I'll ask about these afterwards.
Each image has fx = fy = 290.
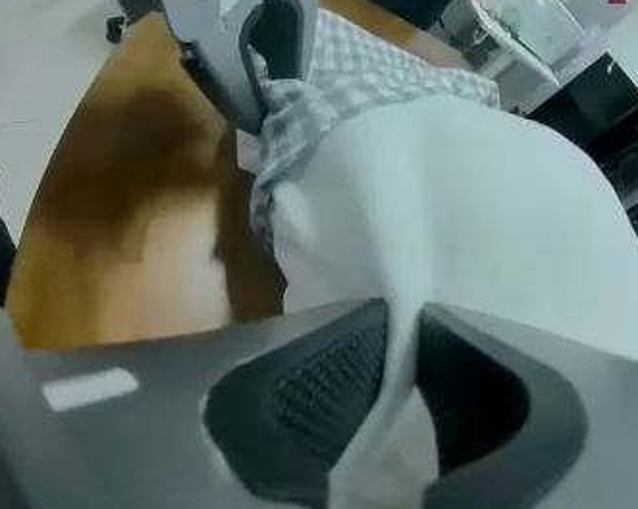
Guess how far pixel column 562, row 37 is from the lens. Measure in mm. 742 mm
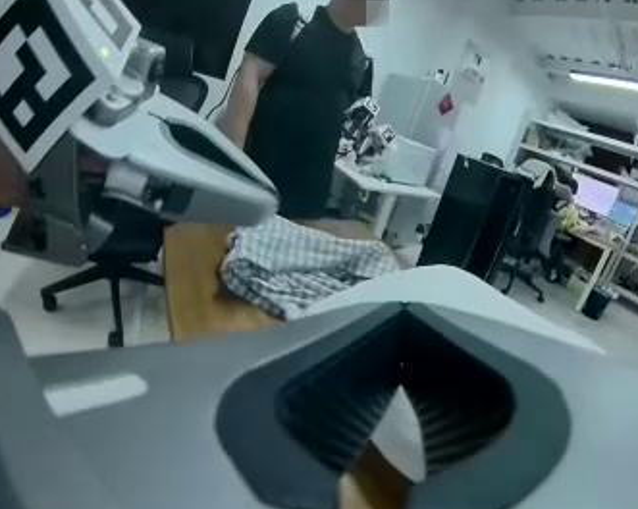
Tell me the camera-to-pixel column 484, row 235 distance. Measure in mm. 1795 mm
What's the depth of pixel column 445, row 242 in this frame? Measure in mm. 1708 mm
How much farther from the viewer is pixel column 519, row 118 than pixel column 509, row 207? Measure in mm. 1555 mm
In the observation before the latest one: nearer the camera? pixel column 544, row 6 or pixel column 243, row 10 pixel column 243, row 10
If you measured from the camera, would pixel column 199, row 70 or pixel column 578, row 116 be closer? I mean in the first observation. pixel column 199, row 70
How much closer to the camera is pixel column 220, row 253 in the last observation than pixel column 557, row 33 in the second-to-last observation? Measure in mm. 100 mm
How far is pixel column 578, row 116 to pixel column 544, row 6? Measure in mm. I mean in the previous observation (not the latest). 536 mm
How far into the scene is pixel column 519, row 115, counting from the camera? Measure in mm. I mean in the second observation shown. 3205 mm
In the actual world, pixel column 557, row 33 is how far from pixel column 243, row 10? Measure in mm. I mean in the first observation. 1429 mm
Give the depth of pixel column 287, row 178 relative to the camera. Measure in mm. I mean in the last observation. 1109 mm
